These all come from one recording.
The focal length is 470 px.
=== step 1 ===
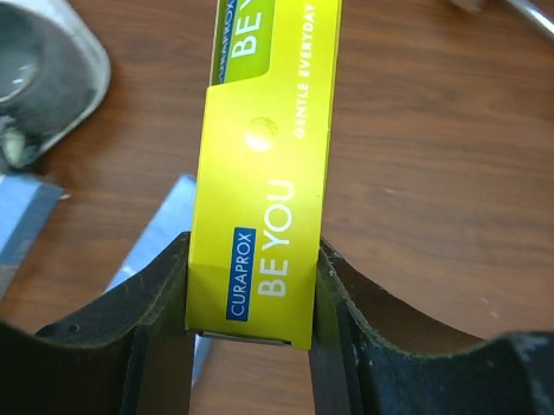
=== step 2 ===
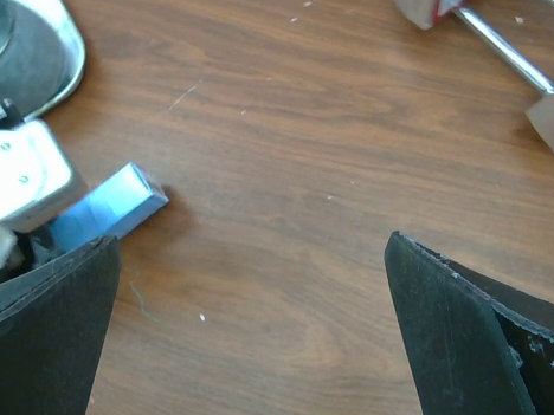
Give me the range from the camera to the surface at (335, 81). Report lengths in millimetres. roughly 397 mm
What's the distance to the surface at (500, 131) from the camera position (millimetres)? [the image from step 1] roughly 376 mm
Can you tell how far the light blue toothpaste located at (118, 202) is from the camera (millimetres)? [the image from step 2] roughly 343 mm
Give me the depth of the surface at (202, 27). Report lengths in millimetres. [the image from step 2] roughly 426 mm
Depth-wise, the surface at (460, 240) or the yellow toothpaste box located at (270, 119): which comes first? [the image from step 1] the yellow toothpaste box located at (270, 119)
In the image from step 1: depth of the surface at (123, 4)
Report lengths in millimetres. roughly 413 mm
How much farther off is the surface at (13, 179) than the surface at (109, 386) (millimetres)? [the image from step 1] roughly 305 mm
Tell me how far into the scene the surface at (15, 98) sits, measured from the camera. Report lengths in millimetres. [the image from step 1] roughly 315 mm
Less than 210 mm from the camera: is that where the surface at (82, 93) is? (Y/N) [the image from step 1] N
